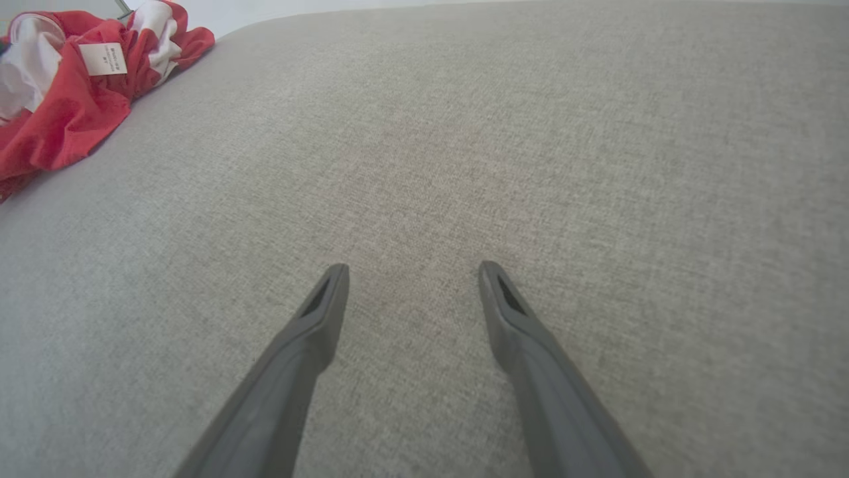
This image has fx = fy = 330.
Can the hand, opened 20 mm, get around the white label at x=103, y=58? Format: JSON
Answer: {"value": false}
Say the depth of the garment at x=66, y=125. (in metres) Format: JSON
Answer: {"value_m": 0.254}
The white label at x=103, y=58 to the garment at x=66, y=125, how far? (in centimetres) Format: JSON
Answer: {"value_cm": 7.7}
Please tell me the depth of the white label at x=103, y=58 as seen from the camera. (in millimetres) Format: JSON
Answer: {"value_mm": 278}
